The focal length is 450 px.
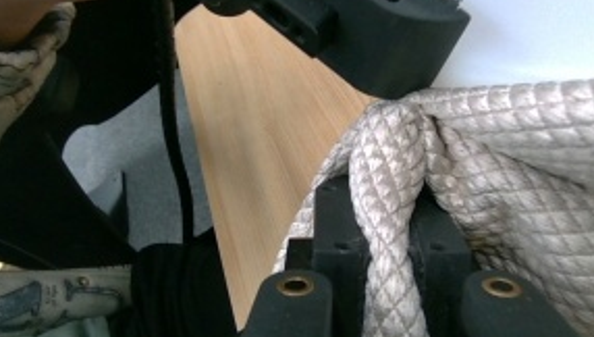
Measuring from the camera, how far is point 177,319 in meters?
0.331

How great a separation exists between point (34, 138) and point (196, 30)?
174 mm

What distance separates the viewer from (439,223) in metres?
0.081

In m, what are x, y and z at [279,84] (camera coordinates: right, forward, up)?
(-0.012, 0.322, 0.059)

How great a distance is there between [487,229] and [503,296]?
0.070ft

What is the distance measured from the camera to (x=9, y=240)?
421mm

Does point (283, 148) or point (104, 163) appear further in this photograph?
point (104, 163)

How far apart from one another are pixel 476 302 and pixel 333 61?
0.152 feet

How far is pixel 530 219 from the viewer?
0.071 m

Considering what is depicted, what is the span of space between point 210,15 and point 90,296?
11.13 inches

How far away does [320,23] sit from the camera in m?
0.073

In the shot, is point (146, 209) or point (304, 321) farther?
point (146, 209)

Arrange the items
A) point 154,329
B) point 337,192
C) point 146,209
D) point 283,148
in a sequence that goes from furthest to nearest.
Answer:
point 146,209 > point 154,329 > point 283,148 > point 337,192

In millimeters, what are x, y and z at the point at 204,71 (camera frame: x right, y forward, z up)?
(-76, 388, 81)

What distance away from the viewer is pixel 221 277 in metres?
0.342

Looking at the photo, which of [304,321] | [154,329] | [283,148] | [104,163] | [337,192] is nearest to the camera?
[304,321]

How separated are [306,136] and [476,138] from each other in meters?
0.206

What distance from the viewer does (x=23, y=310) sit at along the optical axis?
37.3 cm

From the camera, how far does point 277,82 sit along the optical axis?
32.5 centimetres

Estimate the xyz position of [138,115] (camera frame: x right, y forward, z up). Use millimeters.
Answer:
(-591, 1750, 198)

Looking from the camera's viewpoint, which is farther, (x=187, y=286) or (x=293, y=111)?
(x=187, y=286)

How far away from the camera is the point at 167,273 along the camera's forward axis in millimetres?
375

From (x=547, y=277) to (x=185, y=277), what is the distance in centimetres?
32.0
